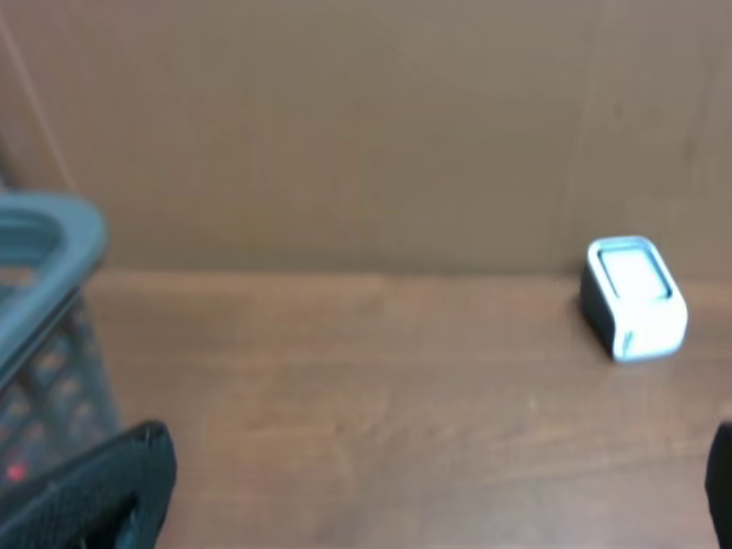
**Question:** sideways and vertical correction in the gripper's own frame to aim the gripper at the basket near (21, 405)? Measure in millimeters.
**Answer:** 179 millimeters to the left / 78 millimeters down

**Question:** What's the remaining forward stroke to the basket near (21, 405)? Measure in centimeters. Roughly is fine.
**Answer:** 10 centimeters

